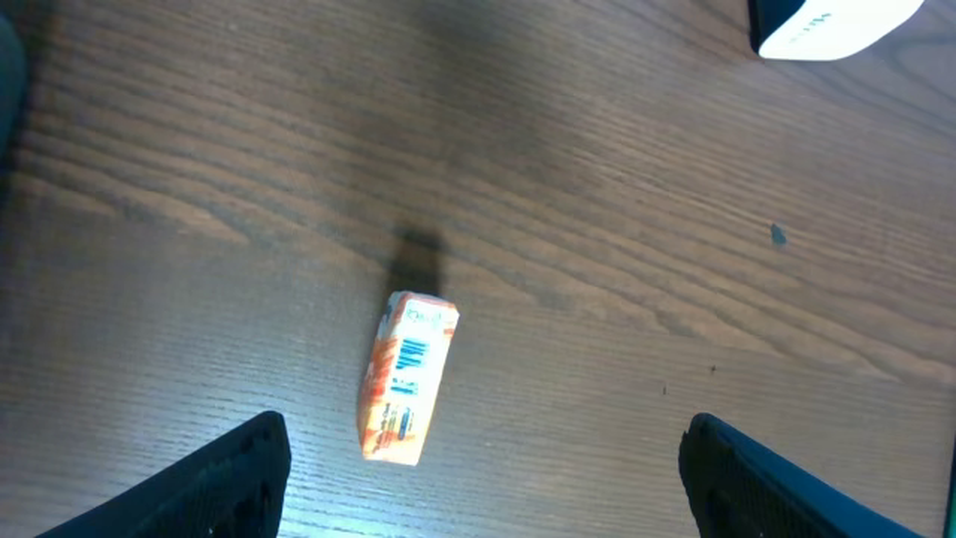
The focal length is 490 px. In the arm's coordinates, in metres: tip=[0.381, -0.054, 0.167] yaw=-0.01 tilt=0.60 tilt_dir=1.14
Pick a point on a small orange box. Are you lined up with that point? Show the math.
Small orange box: at (420, 320)
Where the gripper would land if lowered straight down: (403, 367)
Error right in the picture ≈ 0.007 m
Error up in the picture ≈ 0.020 m
Picture right, in the arm's axes = (cos(yaw), sin(yaw)) = (cos(-0.01), sin(-0.01)) = (1.000, -0.010)
Picture up, in the arm's axes = (-sin(yaw), cos(yaw)) = (0.010, 1.000)
Move = error right × picture right + error up × picture up = 0.007 × (1.000, -0.010) + 0.020 × (0.010, 1.000) = (0.007, 0.020) m
New position = tip + move = (0.381, -0.054) + (0.007, 0.020) = (0.388, -0.034) m
Length of the move = √(0.007² + 0.020²) = 0.021 m
Lined up (within 0.02 m)? 0.021 ≥ 0.02, so no
